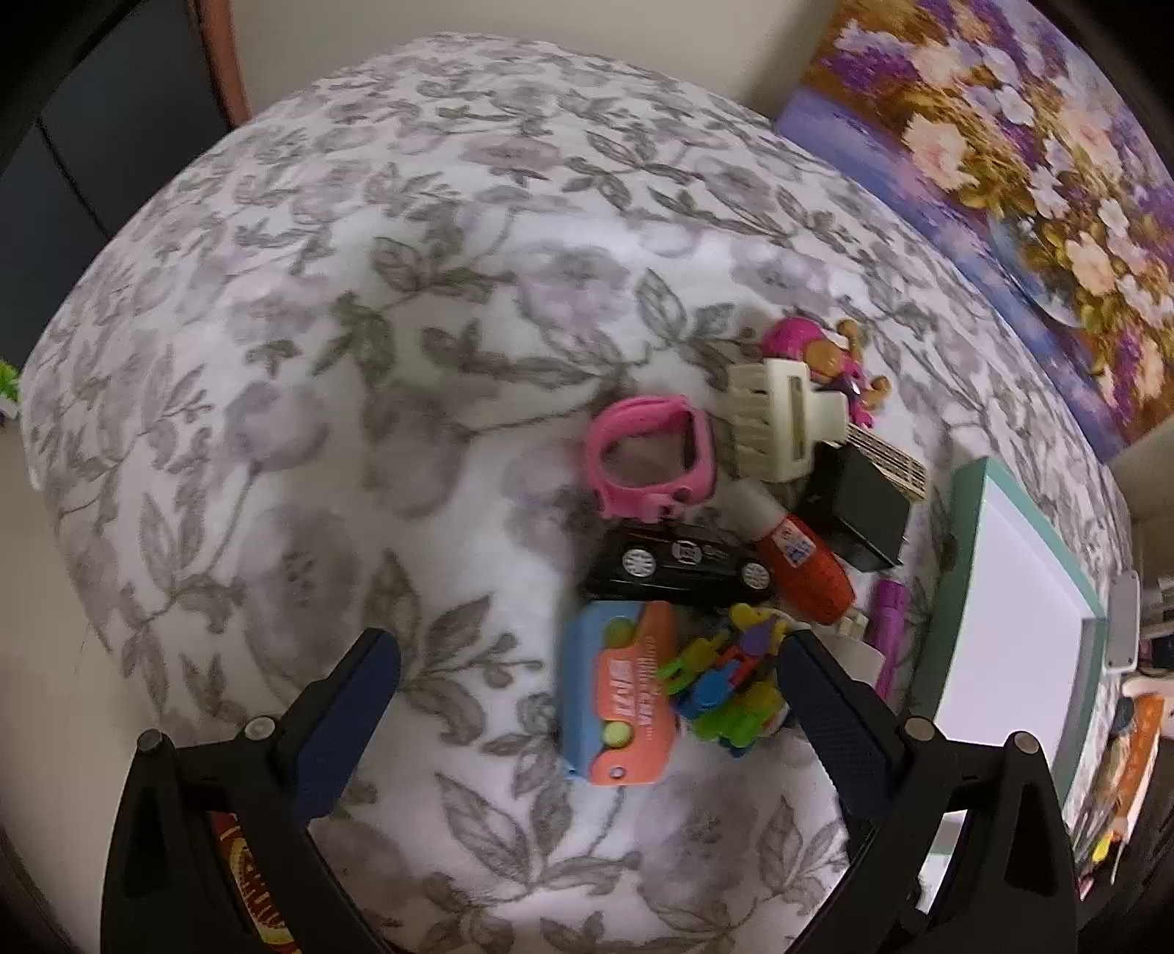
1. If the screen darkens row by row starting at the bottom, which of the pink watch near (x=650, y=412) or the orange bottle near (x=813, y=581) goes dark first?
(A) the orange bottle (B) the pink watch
(A)
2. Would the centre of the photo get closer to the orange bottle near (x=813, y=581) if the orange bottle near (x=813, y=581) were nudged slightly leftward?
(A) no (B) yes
(B)
